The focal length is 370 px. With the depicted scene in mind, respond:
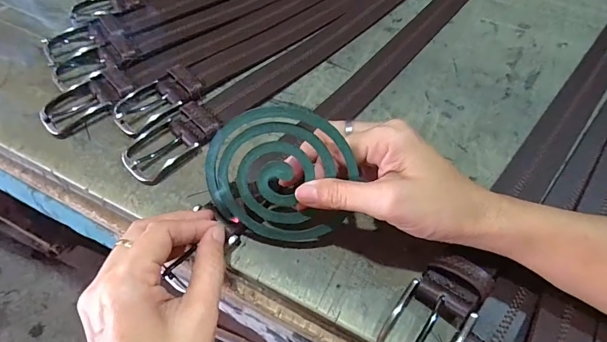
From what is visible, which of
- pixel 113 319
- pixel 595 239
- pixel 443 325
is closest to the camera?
pixel 113 319

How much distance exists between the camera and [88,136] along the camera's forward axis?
0.33 meters

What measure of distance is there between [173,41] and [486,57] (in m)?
0.33

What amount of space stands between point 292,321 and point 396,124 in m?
0.15

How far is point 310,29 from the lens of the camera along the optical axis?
1.354 feet

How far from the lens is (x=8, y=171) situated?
34.8 centimetres

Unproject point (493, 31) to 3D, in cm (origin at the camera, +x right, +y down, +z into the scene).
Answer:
(21.3, -15.7, 42.1)

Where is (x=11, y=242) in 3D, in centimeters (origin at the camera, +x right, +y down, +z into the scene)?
(-88.6, 21.7, 113.4)

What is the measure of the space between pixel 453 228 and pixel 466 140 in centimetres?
14.1

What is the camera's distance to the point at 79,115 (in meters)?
0.34

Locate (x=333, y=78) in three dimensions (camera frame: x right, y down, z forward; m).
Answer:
(0.030, -0.093, 0.374)

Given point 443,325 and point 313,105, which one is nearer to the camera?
point 443,325

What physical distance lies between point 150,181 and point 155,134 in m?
0.05

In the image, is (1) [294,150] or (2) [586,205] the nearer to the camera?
(1) [294,150]

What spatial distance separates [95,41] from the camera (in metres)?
0.39

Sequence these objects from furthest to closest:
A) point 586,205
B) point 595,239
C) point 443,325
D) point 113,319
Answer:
point 586,205
point 443,325
point 595,239
point 113,319

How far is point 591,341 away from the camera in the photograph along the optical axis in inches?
8.76

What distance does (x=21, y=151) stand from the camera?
0.32 metres

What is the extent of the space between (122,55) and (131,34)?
3.3 centimetres

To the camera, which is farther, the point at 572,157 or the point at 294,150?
the point at 572,157

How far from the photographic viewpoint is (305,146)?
0.777 feet

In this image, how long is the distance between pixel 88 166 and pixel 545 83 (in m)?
0.43

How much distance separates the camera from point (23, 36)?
0.41m
